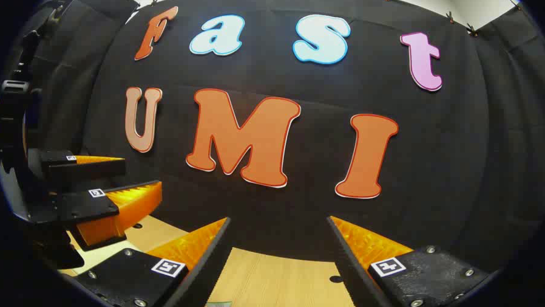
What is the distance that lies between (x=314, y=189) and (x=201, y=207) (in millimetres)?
371

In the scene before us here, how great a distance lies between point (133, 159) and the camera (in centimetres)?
64.7

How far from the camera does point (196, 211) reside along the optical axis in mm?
622

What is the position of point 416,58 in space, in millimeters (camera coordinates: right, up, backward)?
(452, 332, -438)

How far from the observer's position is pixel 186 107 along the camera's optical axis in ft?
1.873

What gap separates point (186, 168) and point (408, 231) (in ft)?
2.568

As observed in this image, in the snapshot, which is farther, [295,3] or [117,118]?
[117,118]

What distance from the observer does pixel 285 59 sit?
50.4 centimetres

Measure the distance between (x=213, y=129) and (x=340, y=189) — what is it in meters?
0.410

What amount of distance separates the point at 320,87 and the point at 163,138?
0.525 m

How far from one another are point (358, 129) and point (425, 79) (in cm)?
30.9

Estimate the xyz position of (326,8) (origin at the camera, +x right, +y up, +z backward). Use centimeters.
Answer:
(17.1, 52.2, -46.1)

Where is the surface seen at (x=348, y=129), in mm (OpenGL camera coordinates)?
(202, 73, -505)

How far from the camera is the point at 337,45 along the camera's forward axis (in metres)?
0.475

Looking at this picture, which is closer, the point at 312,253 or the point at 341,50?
the point at 341,50

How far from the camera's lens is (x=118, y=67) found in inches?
22.76

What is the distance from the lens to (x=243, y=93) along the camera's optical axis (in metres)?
0.533

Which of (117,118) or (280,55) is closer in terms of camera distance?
(280,55)

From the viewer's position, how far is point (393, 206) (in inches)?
20.23

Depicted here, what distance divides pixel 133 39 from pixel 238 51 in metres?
0.572

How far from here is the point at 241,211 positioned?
0.590 m
